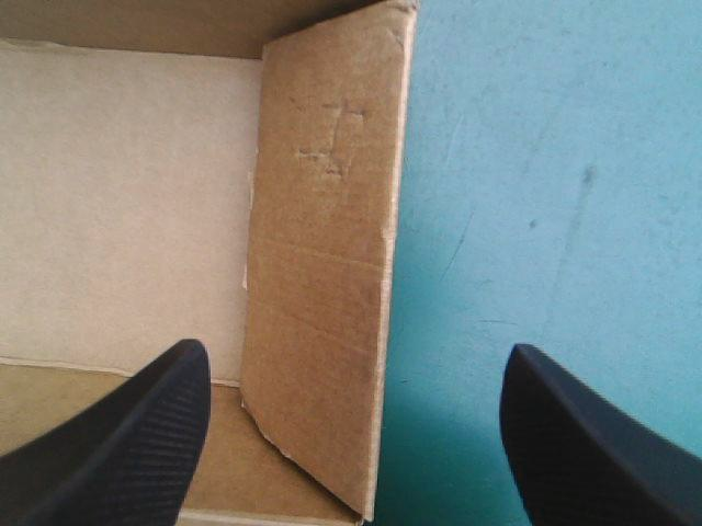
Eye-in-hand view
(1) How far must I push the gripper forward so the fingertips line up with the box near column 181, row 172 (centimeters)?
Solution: 18.3
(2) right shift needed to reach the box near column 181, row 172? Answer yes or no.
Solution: No.
